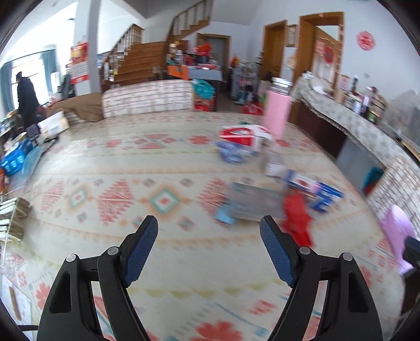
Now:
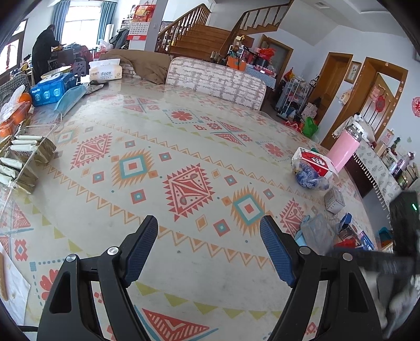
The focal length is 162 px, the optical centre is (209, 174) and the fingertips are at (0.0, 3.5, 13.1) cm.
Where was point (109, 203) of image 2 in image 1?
[65, 228]
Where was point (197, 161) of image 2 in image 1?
[122, 177]
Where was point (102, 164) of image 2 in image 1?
[59, 203]
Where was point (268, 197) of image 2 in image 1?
[186, 185]
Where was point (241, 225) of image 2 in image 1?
[157, 216]
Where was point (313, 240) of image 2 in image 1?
[237, 209]
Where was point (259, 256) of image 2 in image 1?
[173, 239]
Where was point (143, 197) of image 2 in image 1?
[85, 216]
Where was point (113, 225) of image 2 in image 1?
[69, 241]
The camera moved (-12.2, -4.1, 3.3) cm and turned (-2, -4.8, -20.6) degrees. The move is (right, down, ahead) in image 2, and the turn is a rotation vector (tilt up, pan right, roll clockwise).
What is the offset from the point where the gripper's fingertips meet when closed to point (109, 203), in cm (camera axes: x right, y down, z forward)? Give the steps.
In image 1: (65, 228)
Lens distortion: too large to triangulate
Depth ≈ 17.5 cm
Right of the camera ≈ -12.7 cm
Down from the camera ≈ 3.6 cm
From the fingertips = (right, down, depth) - fingertips = (-12.7, 3.6, 17.5) - (0.0, 3.5, 13.1) = (-12.7, 0.1, 4.4) cm
Between the fingers? no
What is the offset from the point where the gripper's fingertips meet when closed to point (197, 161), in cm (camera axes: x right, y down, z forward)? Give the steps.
In image 1: (122, 177)
Lens distortion: too large to triangulate
Depth ≈ 27.5 cm
Right of the camera = (x - centre x) · depth / focal length = (197 - 209) · 27.5 / 162 = -2.0 cm
Down from the camera = (y - centre y) · depth / focal length = (161 - 174) · 27.5 / 162 = -2.2 cm
From the fingertips = (right, down, depth) - fingertips = (-2.0, -2.2, 27.5) - (0.0, 3.5, 13.1) = (-2.0, -5.7, 14.4) cm
Between the fingers? no
